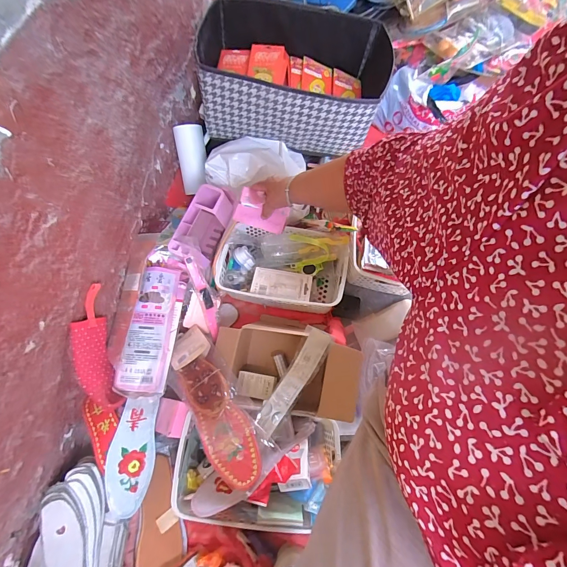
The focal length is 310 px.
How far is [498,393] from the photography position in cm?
17.4

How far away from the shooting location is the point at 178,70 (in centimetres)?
87.3

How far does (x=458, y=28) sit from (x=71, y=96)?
3.742 feet

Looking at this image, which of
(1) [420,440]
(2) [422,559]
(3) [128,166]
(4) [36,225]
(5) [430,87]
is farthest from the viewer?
(5) [430,87]

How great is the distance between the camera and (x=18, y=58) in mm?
432

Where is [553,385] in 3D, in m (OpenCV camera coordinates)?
(0.133, 0.050, 0.155)

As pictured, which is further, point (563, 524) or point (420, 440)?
point (420, 440)

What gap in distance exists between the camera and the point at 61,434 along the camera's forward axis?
610 millimetres

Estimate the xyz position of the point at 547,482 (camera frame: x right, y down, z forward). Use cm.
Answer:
(12.7, 9.5, 15.1)

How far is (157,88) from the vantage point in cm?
78.6

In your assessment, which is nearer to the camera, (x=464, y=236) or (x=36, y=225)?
(x=464, y=236)

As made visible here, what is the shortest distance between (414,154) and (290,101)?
502 mm

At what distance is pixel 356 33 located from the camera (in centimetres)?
81.9

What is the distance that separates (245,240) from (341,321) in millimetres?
316

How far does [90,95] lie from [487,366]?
2.375 feet

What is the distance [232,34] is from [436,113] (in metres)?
0.598

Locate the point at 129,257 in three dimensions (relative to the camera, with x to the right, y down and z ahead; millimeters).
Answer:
(-365, -61, 743)

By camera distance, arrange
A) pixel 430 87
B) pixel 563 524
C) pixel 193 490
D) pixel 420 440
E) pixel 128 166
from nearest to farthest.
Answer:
pixel 563 524 < pixel 420 440 < pixel 193 490 < pixel 128 166 < pixel 430 87

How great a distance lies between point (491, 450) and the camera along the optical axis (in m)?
0.169

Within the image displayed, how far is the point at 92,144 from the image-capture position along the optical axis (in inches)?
23.12

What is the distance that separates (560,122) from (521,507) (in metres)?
0.187

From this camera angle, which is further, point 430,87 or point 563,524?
point 430,87

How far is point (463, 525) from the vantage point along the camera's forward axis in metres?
0.173
